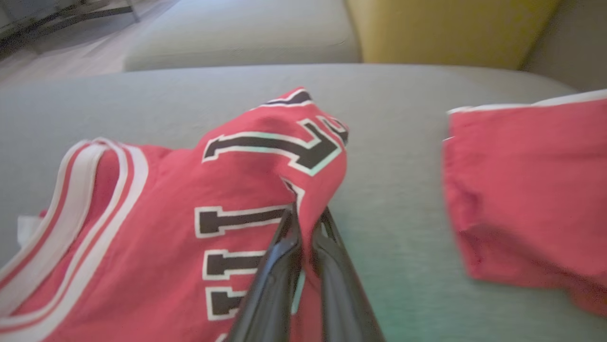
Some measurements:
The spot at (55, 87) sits 33.3 centimetres from the camera.
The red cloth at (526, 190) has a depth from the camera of 14.5 centimetres.
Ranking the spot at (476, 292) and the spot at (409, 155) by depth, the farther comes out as the spot at (409, 155).
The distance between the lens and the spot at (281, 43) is 49.3 centimetres.
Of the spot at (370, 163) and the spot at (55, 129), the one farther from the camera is the spot at (55, 129).
